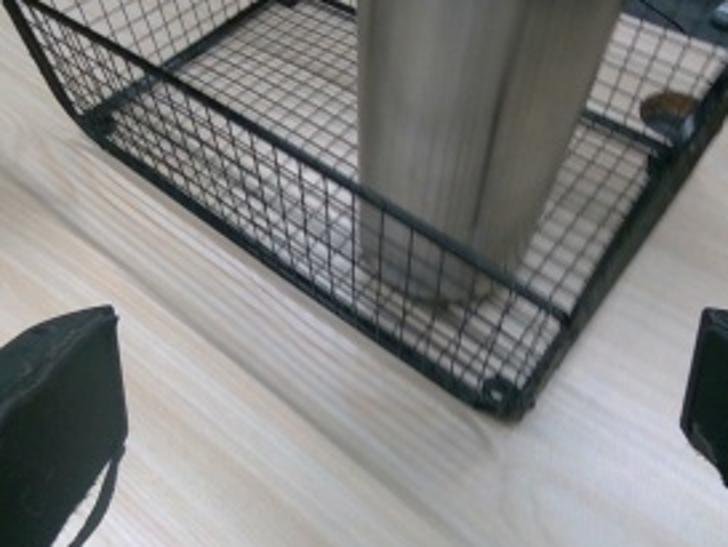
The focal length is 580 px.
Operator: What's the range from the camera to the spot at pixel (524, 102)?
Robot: Approximately 0.19 m.
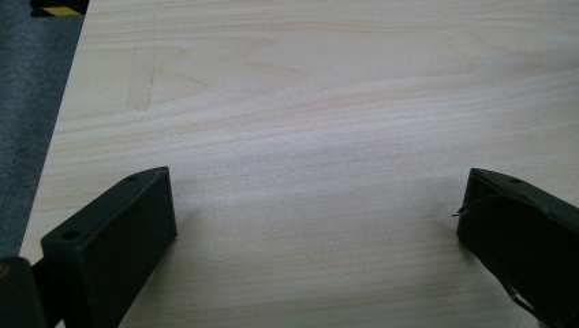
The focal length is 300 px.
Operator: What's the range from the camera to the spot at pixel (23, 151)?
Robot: Approximately 0.76 m.
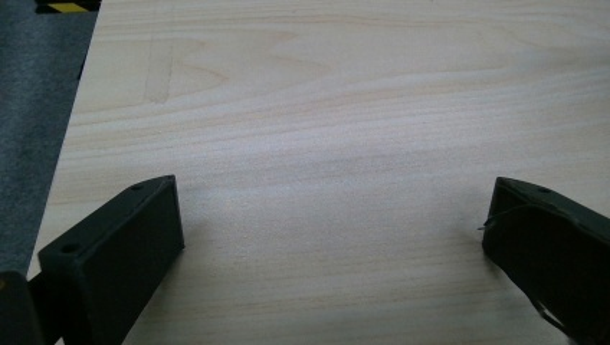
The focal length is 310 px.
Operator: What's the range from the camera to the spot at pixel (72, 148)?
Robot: Approximately 0.12 m.
